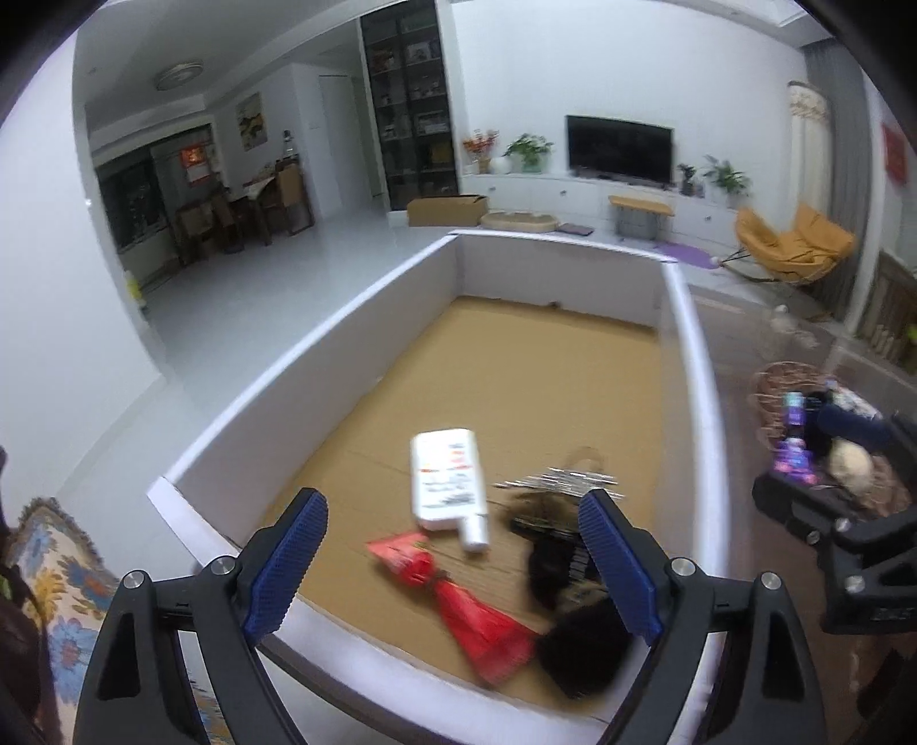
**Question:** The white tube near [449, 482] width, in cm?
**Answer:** I'd estimate 5 centimetres.

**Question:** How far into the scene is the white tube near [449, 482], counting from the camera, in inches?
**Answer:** 10 inches from the camera.

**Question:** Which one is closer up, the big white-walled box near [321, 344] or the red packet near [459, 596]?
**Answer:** I'd say the red packet.

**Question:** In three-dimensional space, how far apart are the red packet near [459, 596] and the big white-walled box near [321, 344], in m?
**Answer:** Looks like 0.24 metres.

